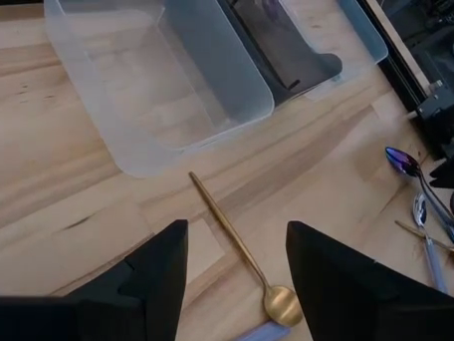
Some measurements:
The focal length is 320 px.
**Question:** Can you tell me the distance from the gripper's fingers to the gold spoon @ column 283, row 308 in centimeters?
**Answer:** About 22.5 cm.

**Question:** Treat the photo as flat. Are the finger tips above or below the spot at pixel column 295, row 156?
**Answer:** Below.

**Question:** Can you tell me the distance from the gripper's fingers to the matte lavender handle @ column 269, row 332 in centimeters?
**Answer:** About 22.6 cm.

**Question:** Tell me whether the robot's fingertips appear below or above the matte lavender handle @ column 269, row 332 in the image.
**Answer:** Above.

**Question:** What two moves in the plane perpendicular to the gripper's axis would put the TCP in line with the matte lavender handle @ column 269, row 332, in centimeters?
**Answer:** 4.1 cm right and 17.6 cm down.

